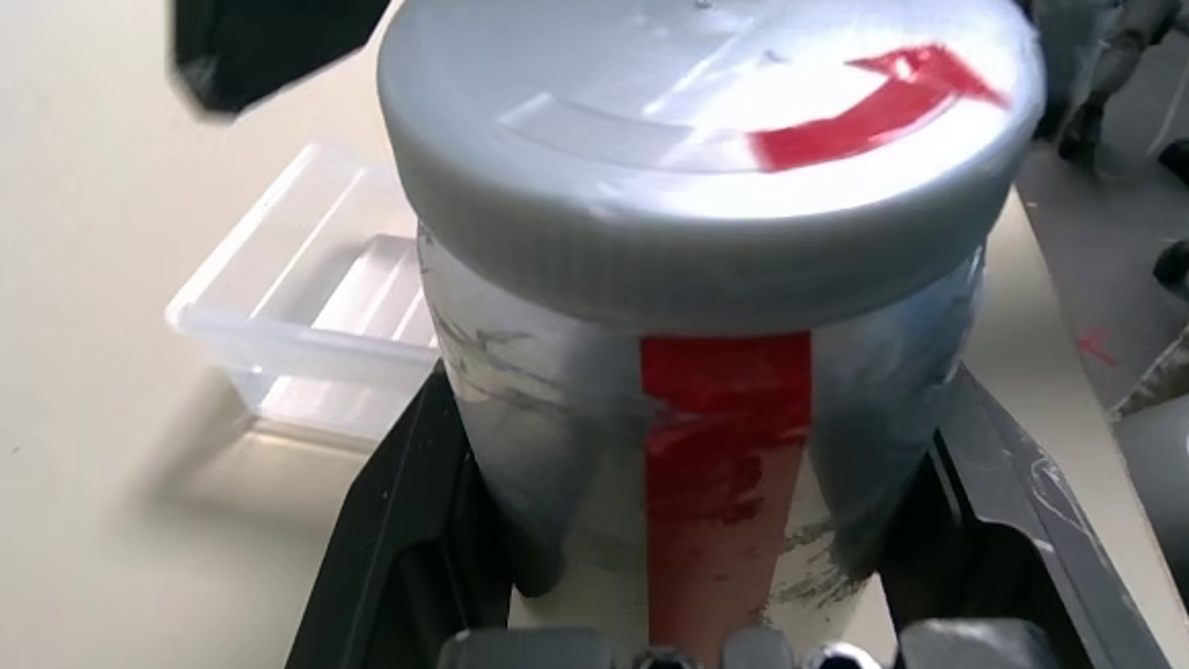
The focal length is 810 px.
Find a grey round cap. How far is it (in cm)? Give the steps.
Pixel: (678, 113)
Opposite edges: (385, 115), (1038, 115)
Size in pixels = 1038 - 385 = 653 px
Actual size ~ 5.0 cm
Distance = focal length * actual size / size in pixels = 810 * 5.0 / 653 = 6.2 cm
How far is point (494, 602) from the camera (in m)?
0.092
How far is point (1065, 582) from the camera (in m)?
0.071
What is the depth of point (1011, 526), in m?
0.077
